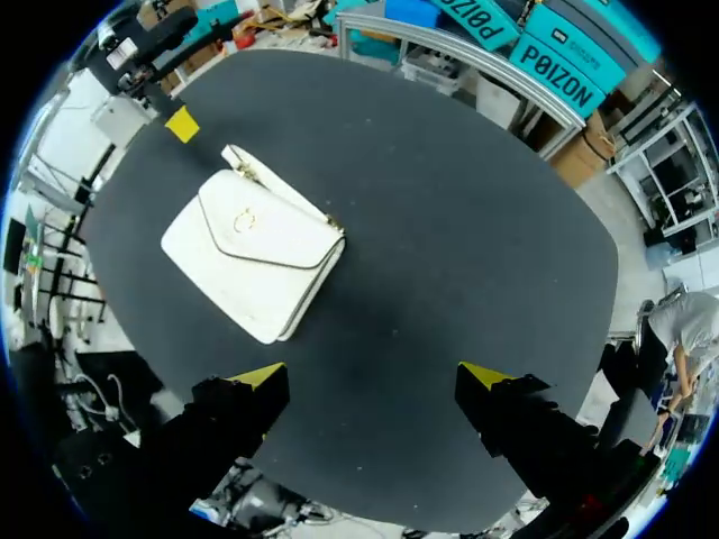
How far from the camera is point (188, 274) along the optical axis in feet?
0.679

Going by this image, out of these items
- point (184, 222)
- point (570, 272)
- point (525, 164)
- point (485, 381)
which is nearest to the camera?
point (485, 381)

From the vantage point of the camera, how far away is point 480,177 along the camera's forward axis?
1.032ft

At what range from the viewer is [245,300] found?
209 mm

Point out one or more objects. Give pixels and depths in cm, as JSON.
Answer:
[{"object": "bag", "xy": [253, 267], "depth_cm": 21.5}]

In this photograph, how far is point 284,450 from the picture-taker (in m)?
0.231

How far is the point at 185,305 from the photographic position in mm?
253

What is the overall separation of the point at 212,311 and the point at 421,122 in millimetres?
421

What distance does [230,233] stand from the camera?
21.5 cm

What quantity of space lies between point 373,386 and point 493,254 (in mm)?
231

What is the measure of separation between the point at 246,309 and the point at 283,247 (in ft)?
0.232

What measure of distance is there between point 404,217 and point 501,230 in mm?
145

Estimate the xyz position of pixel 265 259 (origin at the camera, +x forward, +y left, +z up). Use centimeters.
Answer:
(21.5, 10.3, 1.9)

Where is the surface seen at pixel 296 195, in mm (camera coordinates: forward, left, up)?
(285, 99, 108)

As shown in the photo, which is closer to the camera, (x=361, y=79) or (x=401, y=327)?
(x=401, y=327)

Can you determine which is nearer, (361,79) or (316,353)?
(316,353)

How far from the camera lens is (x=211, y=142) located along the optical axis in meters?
0.301

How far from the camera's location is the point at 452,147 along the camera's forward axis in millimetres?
321
